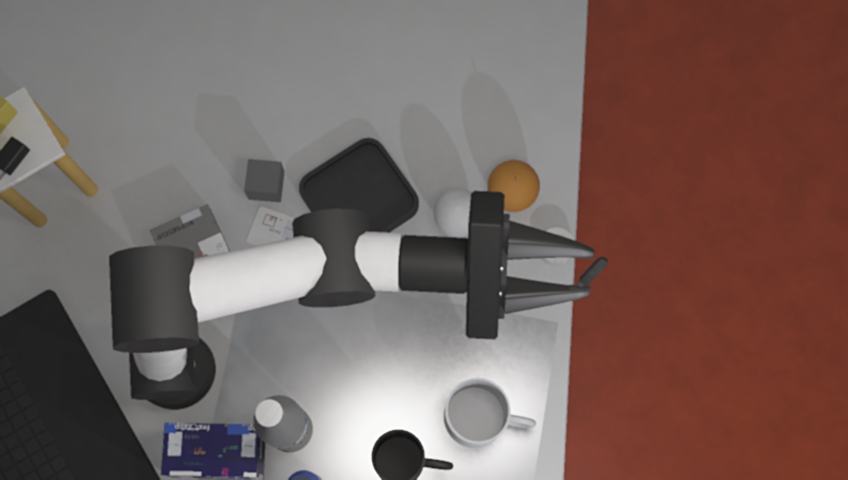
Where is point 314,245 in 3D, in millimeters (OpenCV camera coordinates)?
(-110, 6, 1139)

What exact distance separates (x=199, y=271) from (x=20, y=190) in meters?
0.611

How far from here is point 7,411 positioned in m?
1.475

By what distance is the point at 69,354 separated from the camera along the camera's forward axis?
4.905 ft

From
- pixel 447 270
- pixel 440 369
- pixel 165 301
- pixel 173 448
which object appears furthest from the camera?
pixel 440 369

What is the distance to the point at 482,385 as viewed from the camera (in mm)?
1465

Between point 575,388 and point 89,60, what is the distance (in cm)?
106.5

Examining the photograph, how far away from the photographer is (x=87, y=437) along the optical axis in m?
1.469

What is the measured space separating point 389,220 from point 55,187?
18.28 inches

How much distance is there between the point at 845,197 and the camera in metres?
2.225

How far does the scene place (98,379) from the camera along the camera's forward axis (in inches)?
58.56

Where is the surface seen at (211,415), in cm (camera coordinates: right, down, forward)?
(-28.0, 23.1, 149.0)

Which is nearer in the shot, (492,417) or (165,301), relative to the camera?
(165,301)

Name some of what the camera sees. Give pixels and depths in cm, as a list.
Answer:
- mug (402,456): 147.5 cm
- plug (592,271): 115.2 cm

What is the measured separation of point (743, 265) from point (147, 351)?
1.419m

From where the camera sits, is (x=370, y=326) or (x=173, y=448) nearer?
(x=173, y=448)

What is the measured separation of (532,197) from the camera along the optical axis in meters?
1.516

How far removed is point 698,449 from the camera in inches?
82.80
